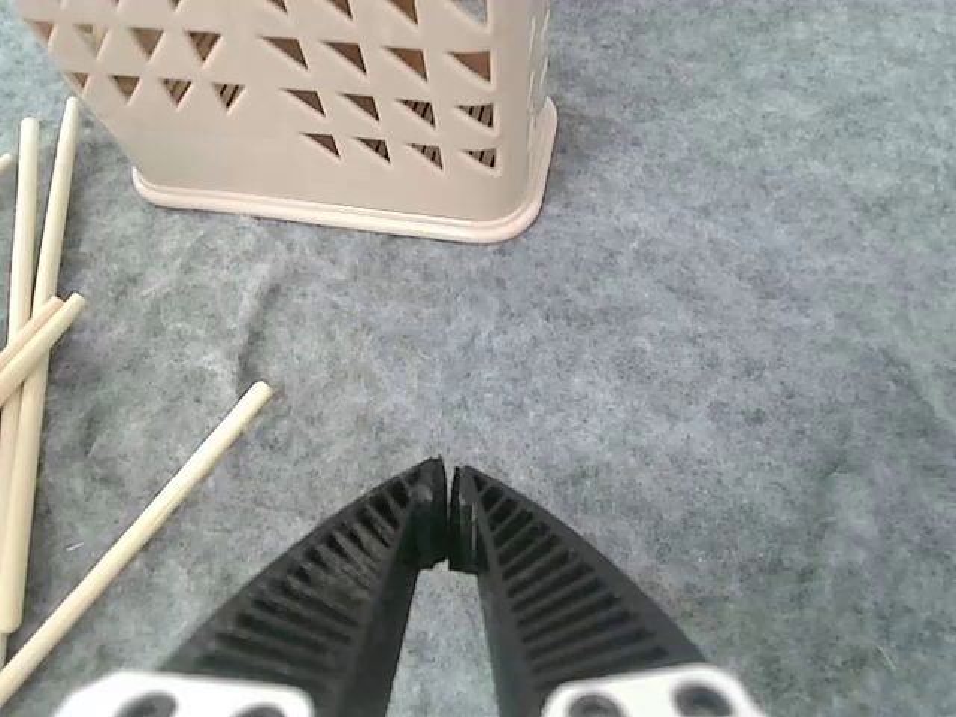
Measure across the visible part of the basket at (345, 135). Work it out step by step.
Physical size ~ 14.3 cm
Edge pixels: (100, 121), (556, 121)
Size in the image = 556 - 100 = 456 px
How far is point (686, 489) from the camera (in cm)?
17.7
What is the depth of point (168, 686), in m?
0.07
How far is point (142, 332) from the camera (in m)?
0.21
